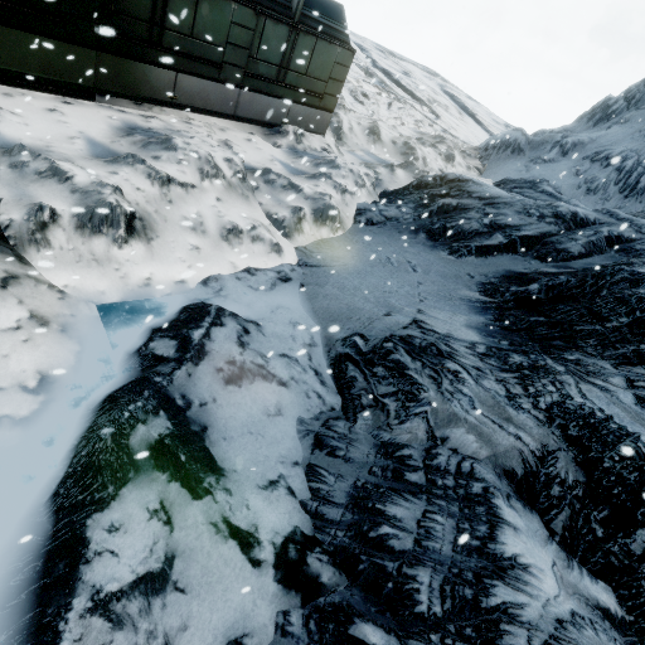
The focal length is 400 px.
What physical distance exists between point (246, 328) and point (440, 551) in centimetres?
347

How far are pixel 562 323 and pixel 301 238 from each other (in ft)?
16.2

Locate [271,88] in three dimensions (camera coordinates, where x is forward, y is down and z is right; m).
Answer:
(10.85, -6.55, -1.44)

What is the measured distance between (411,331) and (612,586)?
3.56 meters

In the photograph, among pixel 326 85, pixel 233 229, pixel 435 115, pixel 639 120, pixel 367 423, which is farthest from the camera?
pixel 435 115

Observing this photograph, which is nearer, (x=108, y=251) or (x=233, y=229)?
(x=108, y=251)

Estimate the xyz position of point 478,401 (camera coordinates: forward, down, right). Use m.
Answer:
(4.76, 0.88, 1.74)

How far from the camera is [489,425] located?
179 inches

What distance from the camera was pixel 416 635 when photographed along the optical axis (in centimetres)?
295

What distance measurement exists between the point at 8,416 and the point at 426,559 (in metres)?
3.94

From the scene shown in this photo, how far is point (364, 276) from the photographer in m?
7.91

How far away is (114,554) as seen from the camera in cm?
293

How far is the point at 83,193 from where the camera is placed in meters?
5.47

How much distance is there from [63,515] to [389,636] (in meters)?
2.57

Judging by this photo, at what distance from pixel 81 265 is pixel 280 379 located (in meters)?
3.16

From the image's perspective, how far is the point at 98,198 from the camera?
17.8 ft

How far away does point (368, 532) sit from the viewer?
361cm

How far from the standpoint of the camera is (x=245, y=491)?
3777mm

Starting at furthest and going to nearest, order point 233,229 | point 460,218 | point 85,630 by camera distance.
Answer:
1. point 460,218
2. point 233,229
3. point 85,630

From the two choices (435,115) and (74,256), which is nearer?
(74,256)

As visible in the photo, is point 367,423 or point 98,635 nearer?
point 98,635

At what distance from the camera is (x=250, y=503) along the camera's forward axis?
12.2 feet

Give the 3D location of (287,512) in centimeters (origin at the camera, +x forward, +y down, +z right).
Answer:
(381, 174, -33)
